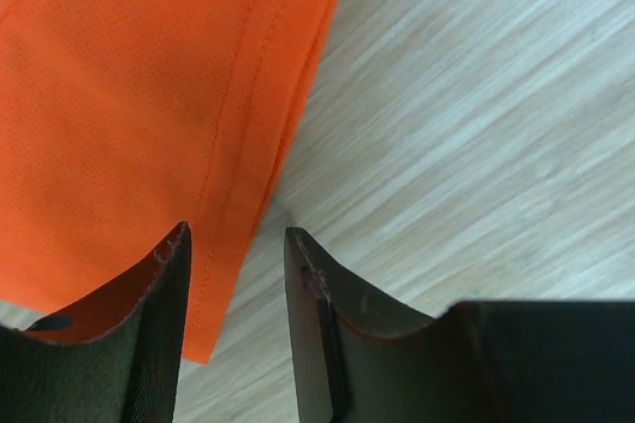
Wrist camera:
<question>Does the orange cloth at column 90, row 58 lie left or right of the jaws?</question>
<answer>Left</answer>
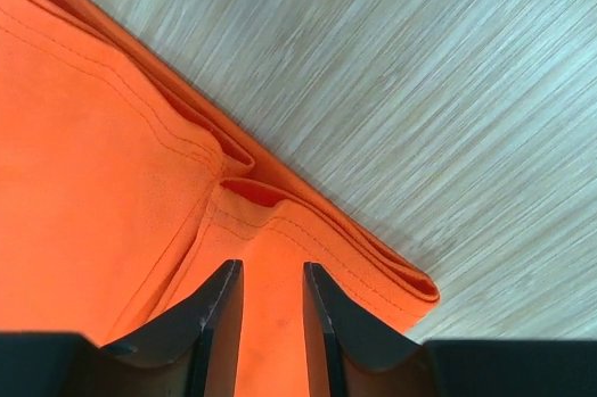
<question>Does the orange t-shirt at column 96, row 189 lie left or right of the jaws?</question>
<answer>Left</answer>
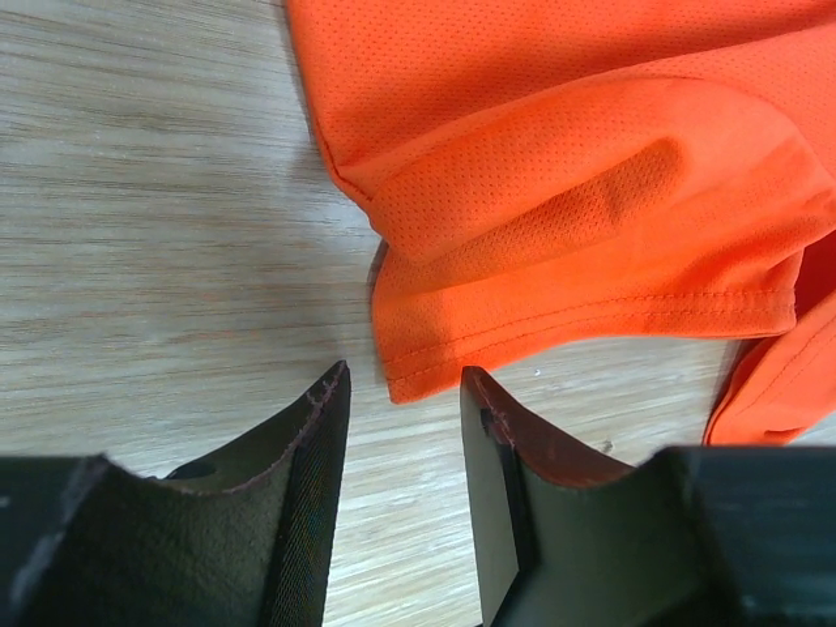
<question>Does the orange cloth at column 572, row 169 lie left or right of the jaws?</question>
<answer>Right</answer>
